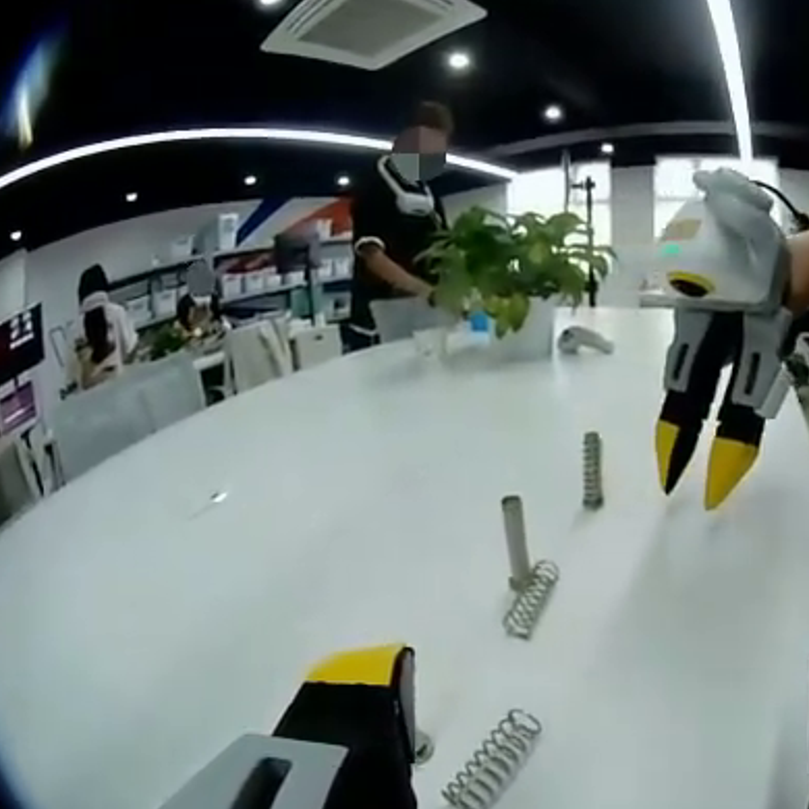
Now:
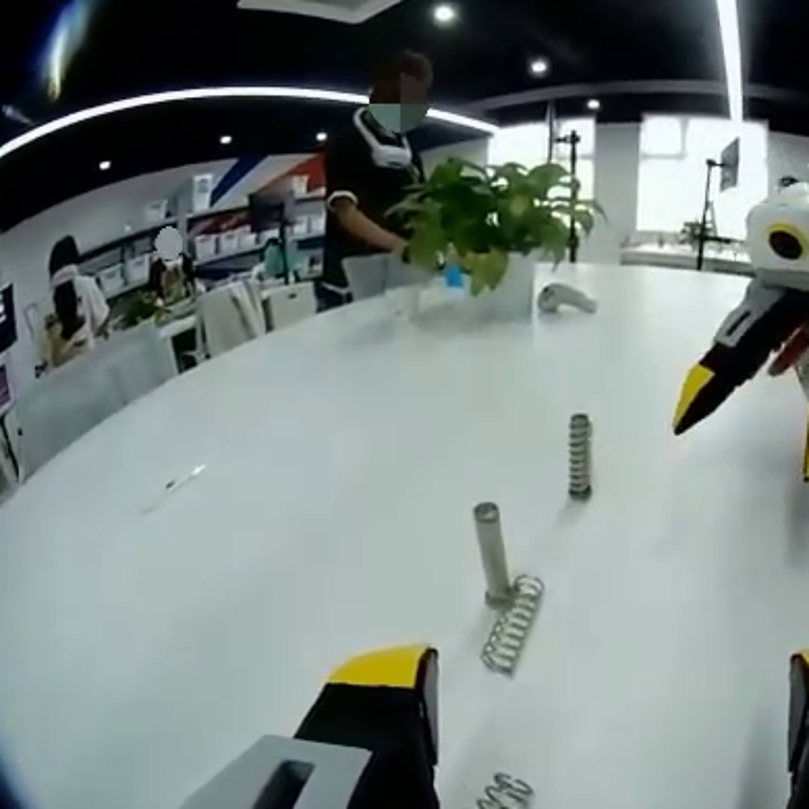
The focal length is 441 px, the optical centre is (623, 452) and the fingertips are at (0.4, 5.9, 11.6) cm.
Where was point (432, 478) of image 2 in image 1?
[452, 496]
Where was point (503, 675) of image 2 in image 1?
[520, 639]
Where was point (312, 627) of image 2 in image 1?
[329, 626]
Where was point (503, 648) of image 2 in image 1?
[521, 618]
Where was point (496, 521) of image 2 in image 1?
[520, 512]
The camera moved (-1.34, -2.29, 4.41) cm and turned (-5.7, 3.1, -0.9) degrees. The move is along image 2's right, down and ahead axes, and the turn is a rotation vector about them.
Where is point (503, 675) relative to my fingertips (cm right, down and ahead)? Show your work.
Match in image 1: (520, 639)
Lens distortion: too large to triangulate
Estimated depth ≈ 17.2 cm
Right of the camera ≈ -5.3 cm
Down from the camera ≈ 9.9 cm
Offset = (right, down, depth) - fingertips = (-5.3, 9.9, 17.2) - (0.4, 5.9, 11.6) = (-5.7, 4.0, 5.6) cm
Between the fingers? no
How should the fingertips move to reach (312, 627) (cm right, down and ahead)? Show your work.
Match in image 1: (329, 626)
Lens distortion: too large to triangulate
Estimated depth ≈ 17.5 cm
Right of the camera ≈ -16.4 cm
Down from the camera ≈ 9.2 cm
Offset = (right, down, depth) - fingertips = (-16.4, 9.2, 17.5) - (0.4, 5.9, 11.6) = (-16.8, 3.3, 5.9) cm
Between the fingers? no
